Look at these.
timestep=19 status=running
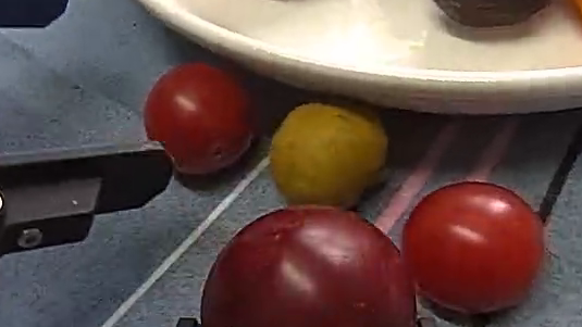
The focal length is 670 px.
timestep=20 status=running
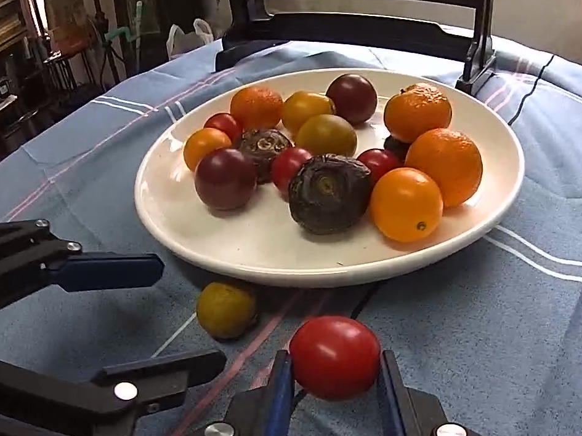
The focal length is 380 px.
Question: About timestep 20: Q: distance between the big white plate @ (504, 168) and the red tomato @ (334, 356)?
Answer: approx. 16.8 centimeters

